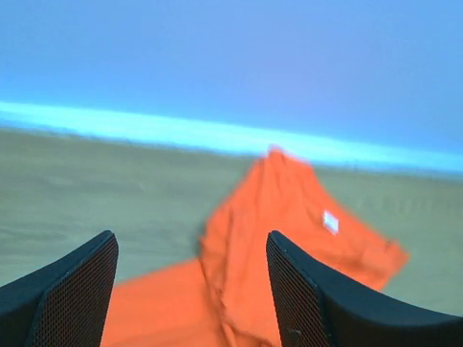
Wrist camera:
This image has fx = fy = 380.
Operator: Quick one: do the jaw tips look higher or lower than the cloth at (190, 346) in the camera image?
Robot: higher
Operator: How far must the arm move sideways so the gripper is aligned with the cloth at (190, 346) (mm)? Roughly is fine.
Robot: left by 11
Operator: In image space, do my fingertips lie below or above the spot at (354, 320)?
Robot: above
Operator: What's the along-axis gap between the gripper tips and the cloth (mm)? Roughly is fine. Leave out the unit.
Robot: 55
